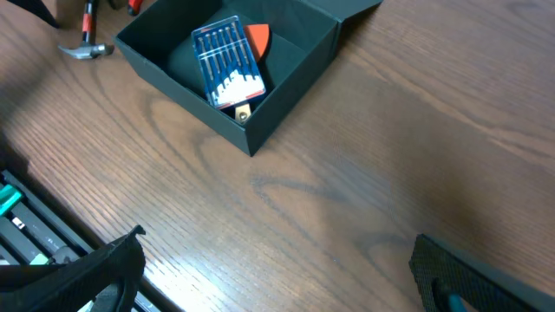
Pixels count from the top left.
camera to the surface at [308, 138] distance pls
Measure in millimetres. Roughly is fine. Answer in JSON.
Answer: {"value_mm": 363}
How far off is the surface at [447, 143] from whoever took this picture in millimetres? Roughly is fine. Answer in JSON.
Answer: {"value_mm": 362}
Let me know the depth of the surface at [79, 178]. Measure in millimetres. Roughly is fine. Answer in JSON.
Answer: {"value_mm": 341}
